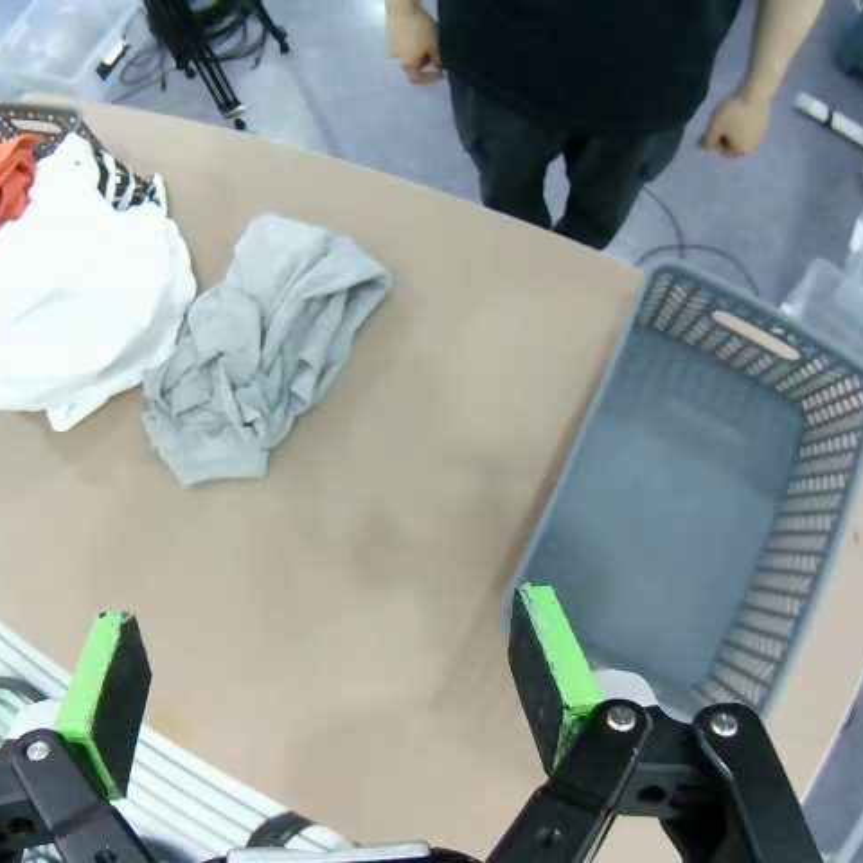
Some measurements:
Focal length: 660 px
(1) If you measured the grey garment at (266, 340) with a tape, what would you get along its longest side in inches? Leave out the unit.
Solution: 10.4
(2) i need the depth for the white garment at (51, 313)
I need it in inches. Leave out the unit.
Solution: 20.3
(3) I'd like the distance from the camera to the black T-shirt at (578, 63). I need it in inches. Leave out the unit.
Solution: 22.8
